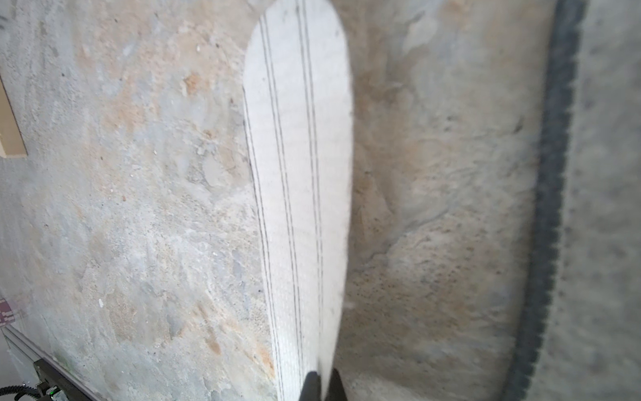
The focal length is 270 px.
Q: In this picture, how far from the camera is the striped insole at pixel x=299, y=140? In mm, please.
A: About 89 mm.
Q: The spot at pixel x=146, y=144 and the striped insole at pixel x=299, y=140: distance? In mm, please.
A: About 91 mm.
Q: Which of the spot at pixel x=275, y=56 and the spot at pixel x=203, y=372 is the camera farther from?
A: The spot at pixel x=203, y=372.
